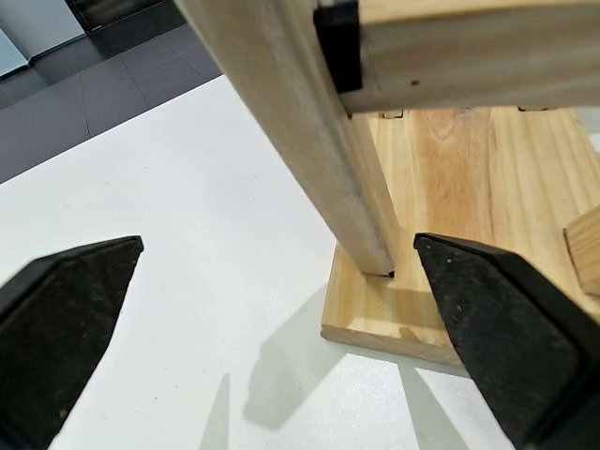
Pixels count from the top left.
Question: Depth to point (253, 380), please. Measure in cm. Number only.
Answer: 15.6

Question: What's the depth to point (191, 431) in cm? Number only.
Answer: 14.7

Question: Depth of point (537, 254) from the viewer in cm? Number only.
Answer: 12.8

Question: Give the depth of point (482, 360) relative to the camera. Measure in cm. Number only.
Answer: 6.7

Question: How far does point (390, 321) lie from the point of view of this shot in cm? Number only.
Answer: 13.7

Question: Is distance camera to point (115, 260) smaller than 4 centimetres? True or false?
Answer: false

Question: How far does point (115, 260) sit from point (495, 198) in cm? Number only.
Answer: 19.3

